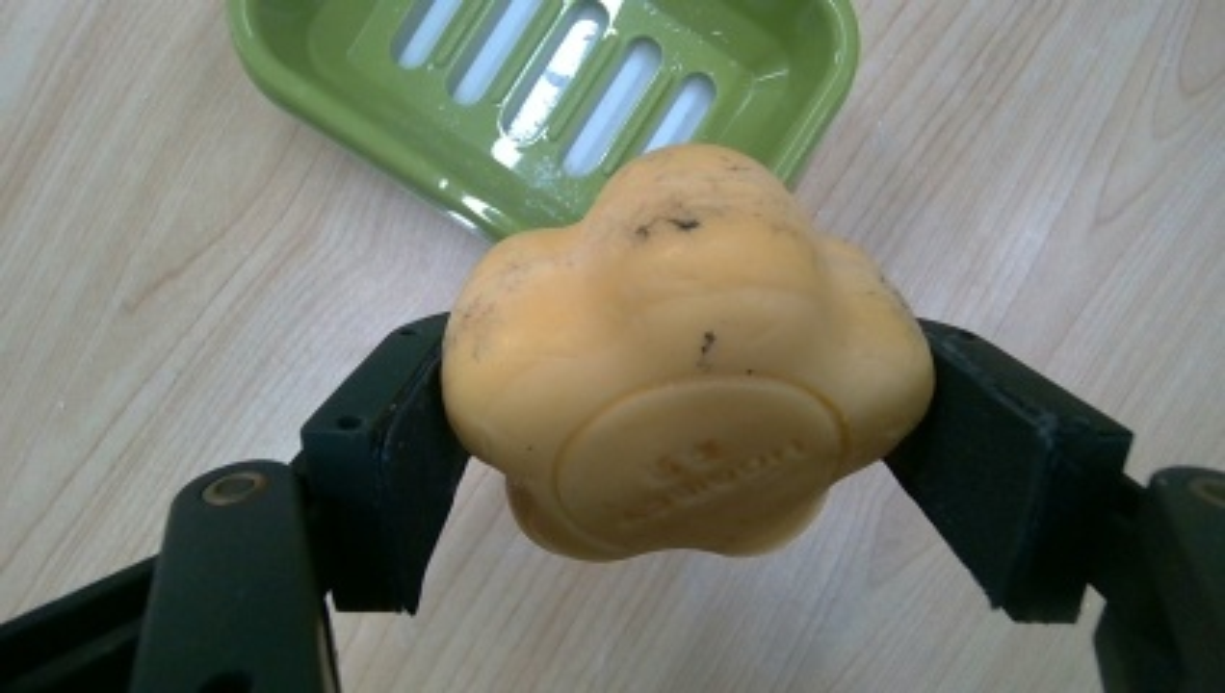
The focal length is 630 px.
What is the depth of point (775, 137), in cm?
15.1
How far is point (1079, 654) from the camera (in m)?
0.192
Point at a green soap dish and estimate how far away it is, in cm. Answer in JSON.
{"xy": [498, 96], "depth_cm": 16.4}
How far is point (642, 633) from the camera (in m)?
0.184
